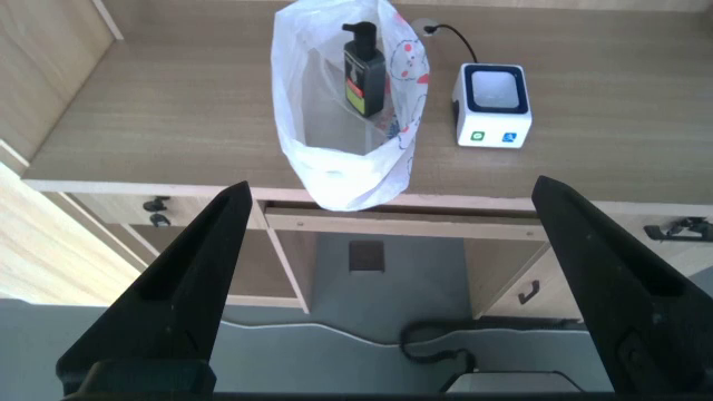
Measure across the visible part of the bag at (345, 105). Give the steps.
Real size ≈ 19.2 cm
Opposite edges: (274, 105), (423, 105)
Apparent size = 423 − 274 = 149 px
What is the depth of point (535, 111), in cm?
59.6
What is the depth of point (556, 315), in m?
1.011
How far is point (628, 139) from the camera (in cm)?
56.4
